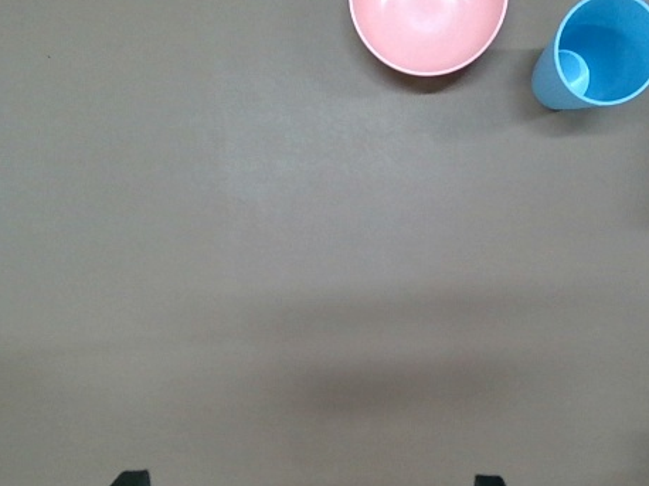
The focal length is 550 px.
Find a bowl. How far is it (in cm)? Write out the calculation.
Location: (427, 2)
Endpoints: (350, 10), (505, 10)
Size in the image = 505 - 350 = 155 px
Real size ~ 13.3 cm
Distance = focal length * real size / size in the image = 550 * 13.3 / 155 = 47.2 cm
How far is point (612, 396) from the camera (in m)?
0.562
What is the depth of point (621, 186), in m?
0.532
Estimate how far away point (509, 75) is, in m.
0.520
